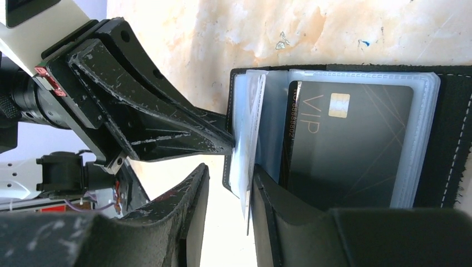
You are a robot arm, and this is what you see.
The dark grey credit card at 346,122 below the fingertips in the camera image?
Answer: Nope
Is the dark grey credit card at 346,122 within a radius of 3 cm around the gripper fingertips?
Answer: Nope
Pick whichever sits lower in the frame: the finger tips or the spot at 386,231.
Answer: The spot at 386,231
